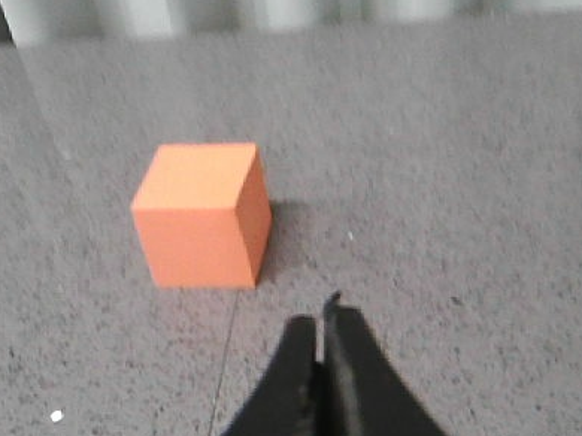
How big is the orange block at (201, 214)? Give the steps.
True span ~ 8.3 cm
Opposite edges: (201, 145), (201, 285)
Span in the image = 285 - 145 = 140 px
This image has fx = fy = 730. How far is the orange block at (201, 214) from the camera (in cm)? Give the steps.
Depth = focal length * true span / span in the image = 730 * 8.3 / 140 = 43.3 cm
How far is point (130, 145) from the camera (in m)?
0.566
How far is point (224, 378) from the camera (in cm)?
38.1
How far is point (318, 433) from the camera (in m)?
0.087
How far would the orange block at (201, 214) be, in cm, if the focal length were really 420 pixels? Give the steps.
Depth = focal length * true span / span in the image = 420 * 8.3 / 140 = 24.9 cm
